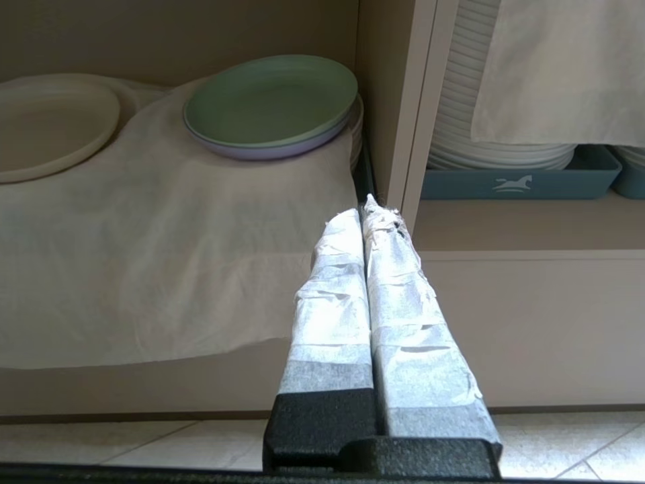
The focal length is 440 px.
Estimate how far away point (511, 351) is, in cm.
59.0
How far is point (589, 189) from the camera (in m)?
0.507
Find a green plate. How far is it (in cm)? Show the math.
Position in the image: (278, 99)
Opposite edges: (184, 115), (356, 89)
Apparent span = √((356 - 184)² + (115 - 89)²) = 174 px
Actual span ≈ 18.7 cm
Distance = focal length × actual span / apparent span = 440 × 18.7 / 174 = 47.3 cm
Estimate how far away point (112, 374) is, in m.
0.620
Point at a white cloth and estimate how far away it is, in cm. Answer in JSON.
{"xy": [123, 261], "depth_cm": 44.9}
